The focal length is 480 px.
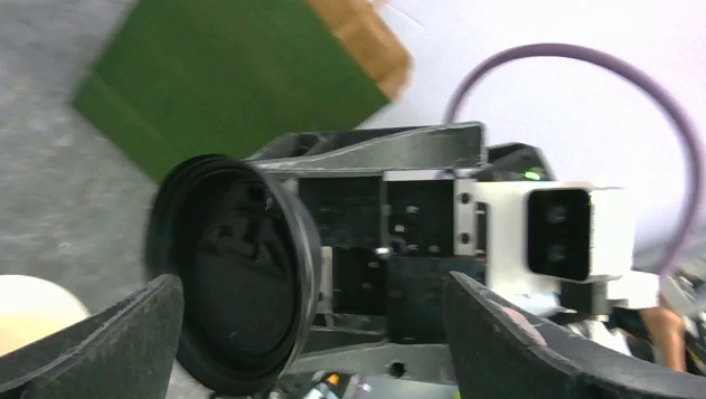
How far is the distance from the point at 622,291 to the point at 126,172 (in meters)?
0.461

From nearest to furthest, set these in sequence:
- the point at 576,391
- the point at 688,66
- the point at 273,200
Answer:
1. the point at 576,391
2. the point at 273,200
3. the point at 688,66

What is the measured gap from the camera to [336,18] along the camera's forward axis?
48.8cm

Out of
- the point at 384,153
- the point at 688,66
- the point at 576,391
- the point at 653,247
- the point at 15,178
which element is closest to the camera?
the point at 576,391

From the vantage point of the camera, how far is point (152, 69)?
1.446 feet

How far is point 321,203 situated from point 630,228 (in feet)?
0.467

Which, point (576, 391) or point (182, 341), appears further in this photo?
point (182, 341)

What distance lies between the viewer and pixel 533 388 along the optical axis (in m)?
0.089

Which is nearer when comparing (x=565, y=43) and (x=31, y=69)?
(x=31, y=69)

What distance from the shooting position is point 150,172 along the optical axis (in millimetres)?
516

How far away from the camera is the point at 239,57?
0.413m

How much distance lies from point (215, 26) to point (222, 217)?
263mm

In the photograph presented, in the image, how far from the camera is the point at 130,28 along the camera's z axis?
1.384 ft

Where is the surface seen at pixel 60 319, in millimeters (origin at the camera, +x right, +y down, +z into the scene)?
(-186, 76, 289)

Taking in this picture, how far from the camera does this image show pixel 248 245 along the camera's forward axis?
189 millimetres

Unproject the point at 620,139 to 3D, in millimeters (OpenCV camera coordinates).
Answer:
(352, -79, 668)

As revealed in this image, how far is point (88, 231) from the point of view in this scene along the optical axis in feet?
1.427

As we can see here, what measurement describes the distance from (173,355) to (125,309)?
0.034 m

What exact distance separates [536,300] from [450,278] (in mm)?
113

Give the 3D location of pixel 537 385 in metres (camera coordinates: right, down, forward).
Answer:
(0.033, 0.034, 0.088)

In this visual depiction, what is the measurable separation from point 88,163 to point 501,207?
0.411 metres

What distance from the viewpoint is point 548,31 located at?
2.056 feet

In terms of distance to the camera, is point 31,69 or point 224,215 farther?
point 31,69
